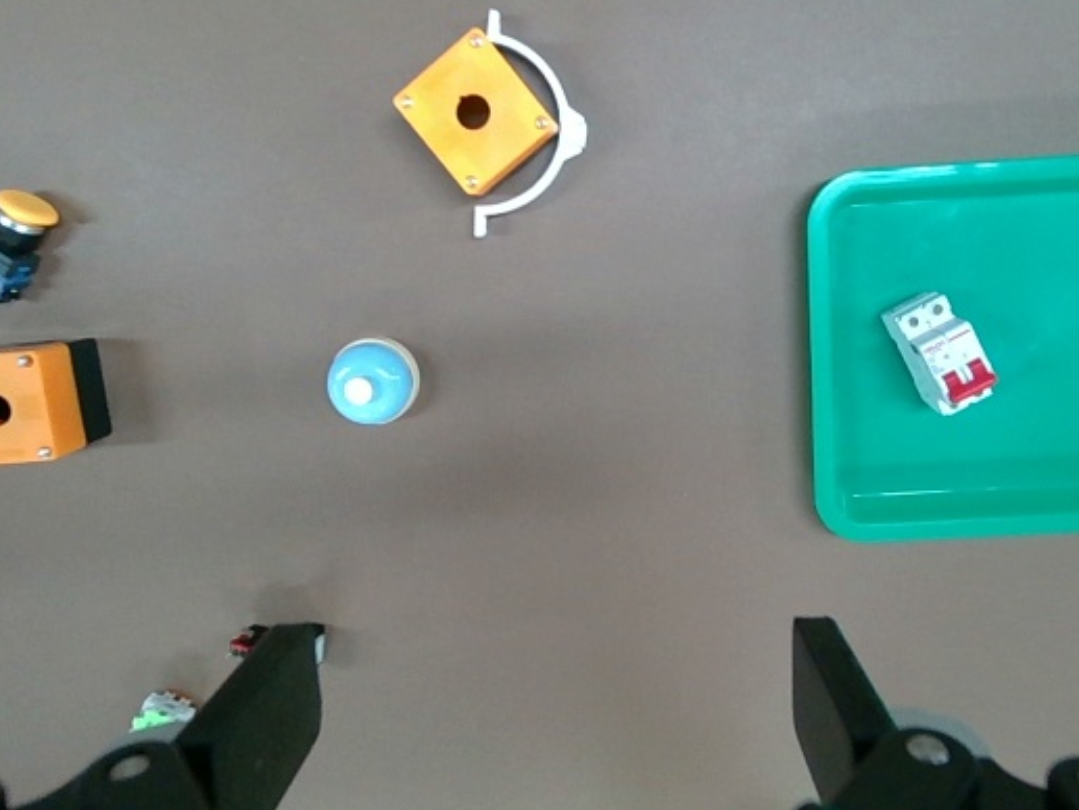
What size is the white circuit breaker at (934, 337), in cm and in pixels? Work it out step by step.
Real span ≈ 7.8 cm
Edge pixels: (914, 297), (967, 404)
Apparent span = √((967 - 914)² + (404 - 297)²) = 119 px
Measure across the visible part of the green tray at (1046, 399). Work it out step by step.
Real span ≈ 26.1 cm
Edge pixels: (1034, 159), (1053, 531)
Apparent span = √((1053 - 1034)² + (531 - 159)²) = 372 px
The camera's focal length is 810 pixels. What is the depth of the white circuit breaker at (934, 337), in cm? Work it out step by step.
Distance from the camera = focal length × real span / apparent span = 810 × 7.8 / 119 = 53.1 cm
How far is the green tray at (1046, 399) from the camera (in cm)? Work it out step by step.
Distance from the camera = focal length × real span / apparent span = 810 × 26.1 / 372 = 56.8 cm
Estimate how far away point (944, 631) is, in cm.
61.5
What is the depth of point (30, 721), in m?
0.66
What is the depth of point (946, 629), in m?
0.61
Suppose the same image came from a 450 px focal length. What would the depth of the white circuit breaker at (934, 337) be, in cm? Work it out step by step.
Distance from the camera = focal length × real span / apparent span = 450 × 7.8 / 119 = 29.5 cm
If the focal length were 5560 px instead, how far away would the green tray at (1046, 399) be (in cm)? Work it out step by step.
Distance from the camera = focal length × real span / apparent span = 5560 × 26.1 / 372 = 390.1 cm
